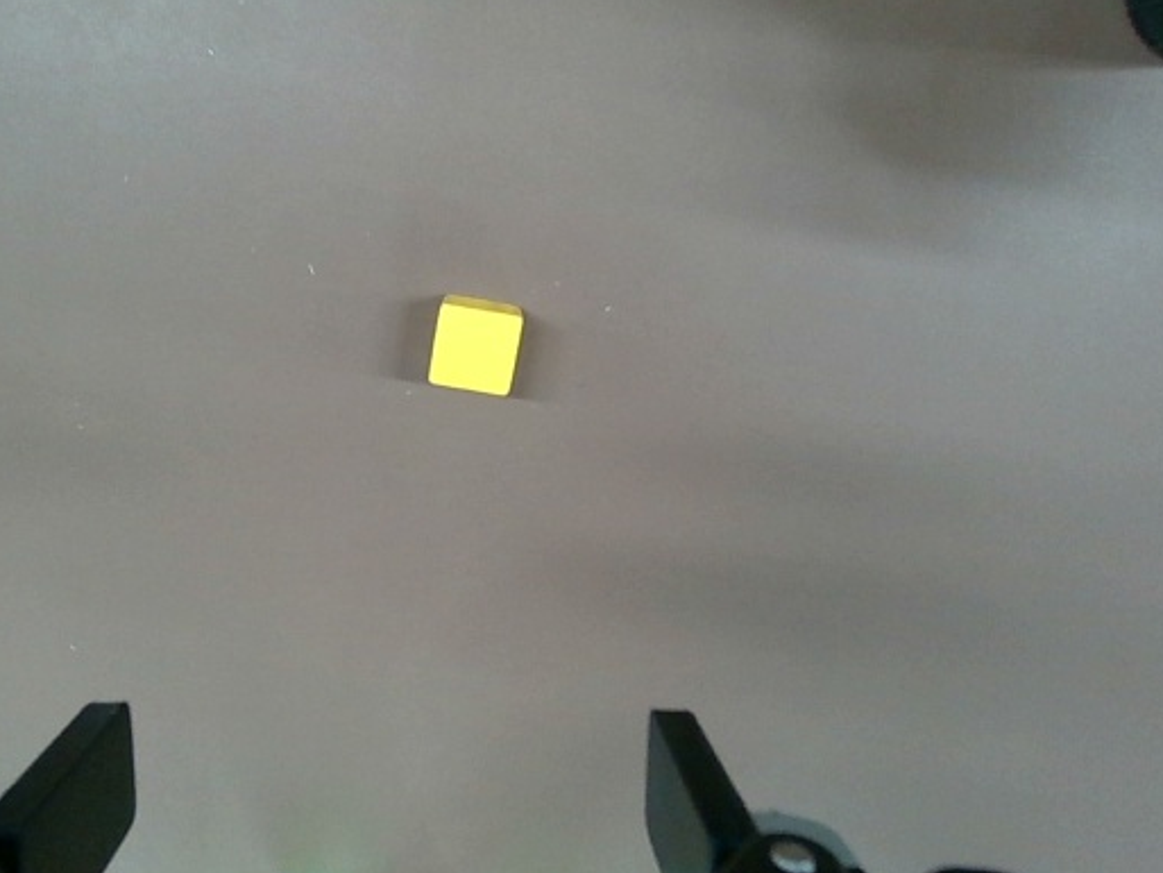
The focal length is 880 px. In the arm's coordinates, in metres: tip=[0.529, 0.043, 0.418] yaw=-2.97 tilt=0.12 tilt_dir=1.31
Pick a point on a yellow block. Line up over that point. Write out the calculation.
Yellow block: pixel (479, 329)
Going straight down, the gripper lands at: (463, 372)
Error right in the picture ≈ 0.011 m
Error up in the picture ≈ 0.026 m
Picture right, in the arm's axes = (cos(yaw), sin(yaw)) = (cos(-2.97), sin(-2.97)) = (-0.985, -0.171)
Picture up, in the arm's axes = (-sin(yaw), cos(yaw)) = (0.171, -0.985)
Move = error right × picture right + error up × picture up = 0.011 × (-0.985, -0.171) + 0.026 × (0.171, -0.985) = (-0.006, -0.027) m
New position = tip + move = (0.529, 0.043) + (-0.006, -0.027) = (0.523, 0.016) m
Distance to move = √((-0.006)² + (-0.027)²) = 0.028 m
Lined up to begin with (within 0.02 m)? 0.028 ≥ 0.02, so no
